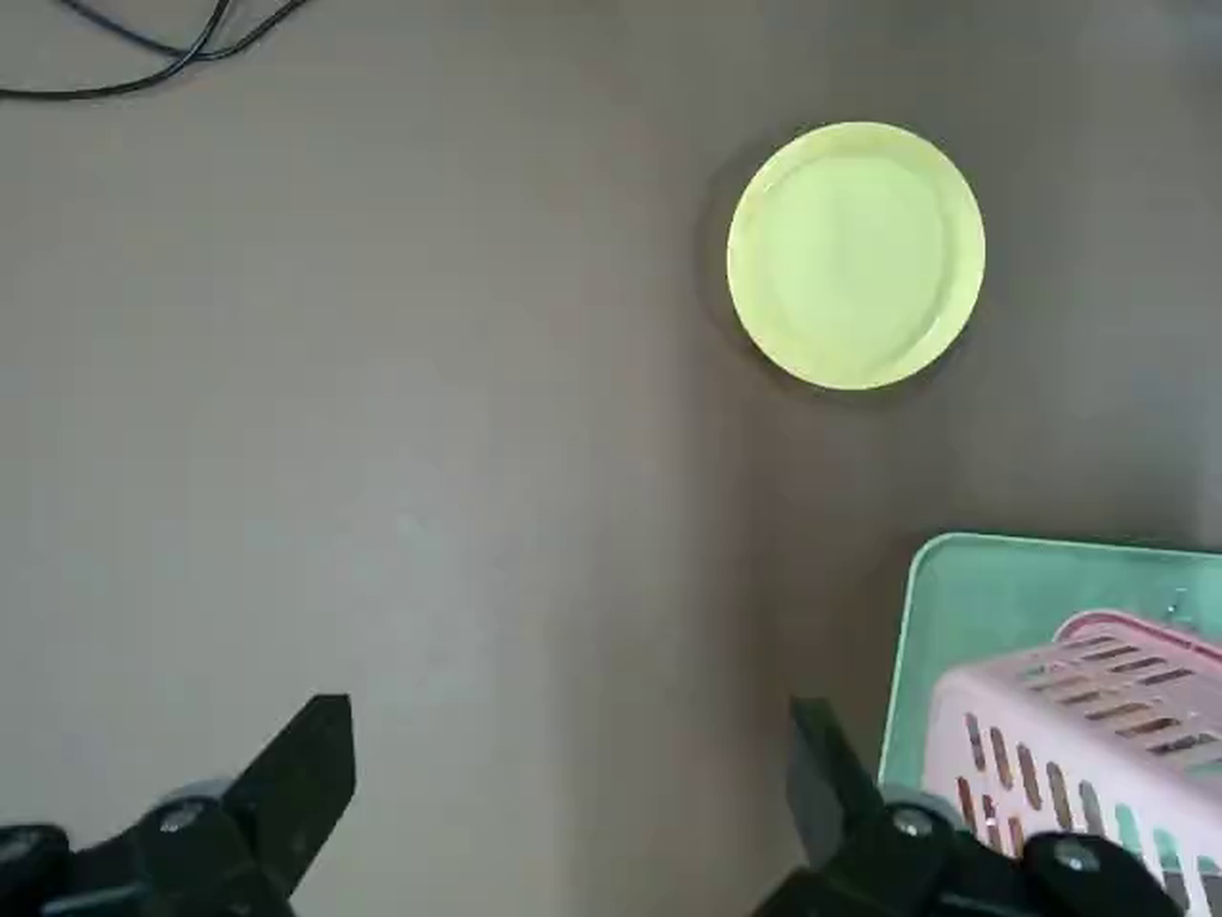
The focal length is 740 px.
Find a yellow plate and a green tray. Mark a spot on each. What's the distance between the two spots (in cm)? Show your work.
Yellow plate: pixel (854, 253), depth: about 53.9 cm
Green tray: pixel (986, 593), depth: about 57.2 cm
Offset across the image: about 27.8 cm
Depth offset = 57.2 - 53.9 = 3.3 cm
Straight-line distance = sqrt(offset across the image^2 + depth offset^2) = sqrt(27.8^2 + 3.3^2) = 28.0 cm
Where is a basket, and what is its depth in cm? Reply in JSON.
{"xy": [1089, 730], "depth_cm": 30.5}
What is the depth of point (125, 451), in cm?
55.2
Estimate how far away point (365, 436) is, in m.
0.553
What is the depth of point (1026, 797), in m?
0.326
